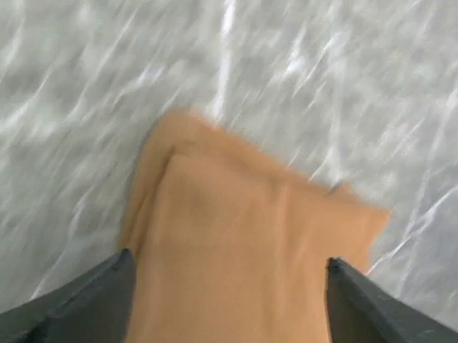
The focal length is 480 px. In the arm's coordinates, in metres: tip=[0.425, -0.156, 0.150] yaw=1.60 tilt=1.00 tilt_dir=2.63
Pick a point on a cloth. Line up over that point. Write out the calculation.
Cloth: at (232, 236)
Going straight down, the gripper lands at: (78, 226)
Error right in the picture: about 0.079 m
Error up in the picture: about -0.007 m
Picture right, in the arm's axes = (cos(yaw), sin(yaw)) = (cos(1.60), sin(1.60)) = (-0.029, 1.000)
Picture up, in the arm's axes = (-sin(yaw), cos(yaw)) = (-1.000, -0.029)
Move = error right * picture right + error up * picture up = 0.079 * (-0.029, 1.000) + (-0.007) * (-1.000, -0.029) = (0.005, 0.079) m
Goal = tip + move = (0.425, -0.156) + (0.005, 0.079) = (0.430, -0.077) m
Length of the move = sqrt(0.005^2 + 0.079^2) = 0.079 m
Lined up already (within 0.02 m)? 0.079 >= 0.02, so no
